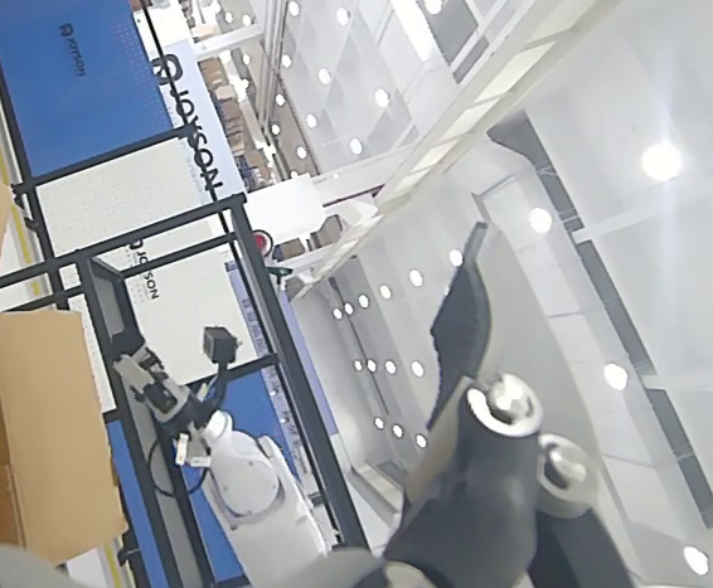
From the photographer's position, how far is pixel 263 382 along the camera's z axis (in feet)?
10.749

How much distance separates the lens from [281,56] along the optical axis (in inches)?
225.84

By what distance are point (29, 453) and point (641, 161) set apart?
545.3 centimetres

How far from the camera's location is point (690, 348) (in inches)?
211.95

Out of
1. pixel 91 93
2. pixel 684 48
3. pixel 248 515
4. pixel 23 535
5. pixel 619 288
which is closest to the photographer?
pixel 23 535

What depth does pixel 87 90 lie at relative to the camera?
10.217ft

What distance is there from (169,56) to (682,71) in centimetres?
374.6

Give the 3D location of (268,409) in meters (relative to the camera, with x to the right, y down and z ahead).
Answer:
(-0.454, 0.609, 3.272)

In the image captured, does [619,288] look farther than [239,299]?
Yes

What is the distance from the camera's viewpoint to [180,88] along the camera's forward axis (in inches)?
130.33

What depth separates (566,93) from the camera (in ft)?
18.711

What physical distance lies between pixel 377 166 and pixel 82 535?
19.096 ft

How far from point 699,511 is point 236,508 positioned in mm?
5820

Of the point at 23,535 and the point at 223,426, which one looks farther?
the point at 223,426

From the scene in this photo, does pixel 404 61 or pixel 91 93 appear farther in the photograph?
pixel 404 61

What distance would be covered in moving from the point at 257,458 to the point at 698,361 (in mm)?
5267

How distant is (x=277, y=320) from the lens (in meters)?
1.202

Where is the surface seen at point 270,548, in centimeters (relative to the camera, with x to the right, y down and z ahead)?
(-10.4, 30.7, 77.1)

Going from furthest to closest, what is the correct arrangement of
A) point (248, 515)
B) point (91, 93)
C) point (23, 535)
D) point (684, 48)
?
point (684, 48)
point (91, 93)
point (248, 515)
point (23, 535)

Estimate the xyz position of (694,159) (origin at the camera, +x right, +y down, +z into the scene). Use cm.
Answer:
(238.0, -98.4, 494.1)

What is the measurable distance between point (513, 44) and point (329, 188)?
205.1 cm

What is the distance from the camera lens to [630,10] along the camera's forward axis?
501.3 cm

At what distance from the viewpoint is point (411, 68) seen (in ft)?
19.151
